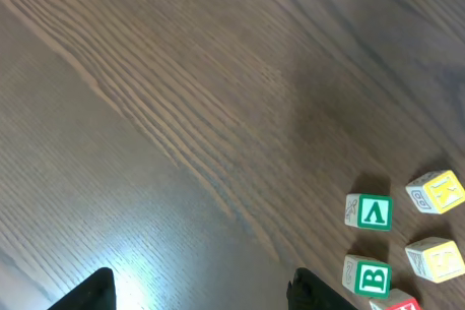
Operator: State the lateral offset of the wooden cube seen at <370, 207> with respect to the gripper tips.
Robot: right: 154mm
Operator: Give me the side offset to the block seen at <433, 253>, measured from the fingertips.
Robot: right: 208mm
Operator: depth from camera for the block seen at <433, 253>
Robot: 290mm
Operator: What's the remaining forward stroke to the wooden cube seen at <370, 207>?
Robot: 181mm
